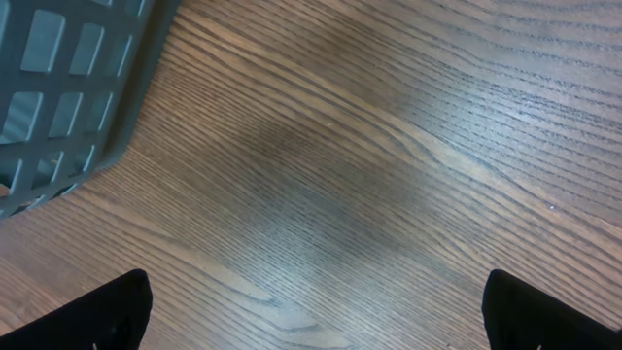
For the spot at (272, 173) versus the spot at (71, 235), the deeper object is the spot at (71, 235).
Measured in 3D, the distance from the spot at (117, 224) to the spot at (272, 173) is 149mm.
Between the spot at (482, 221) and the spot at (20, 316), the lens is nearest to the spot at (482, 221).
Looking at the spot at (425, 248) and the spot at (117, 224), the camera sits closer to the spot at (425, 248).
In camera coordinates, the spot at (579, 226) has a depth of 193mm.
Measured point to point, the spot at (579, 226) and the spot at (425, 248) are 93mm apart.
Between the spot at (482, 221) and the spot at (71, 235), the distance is 336mm.
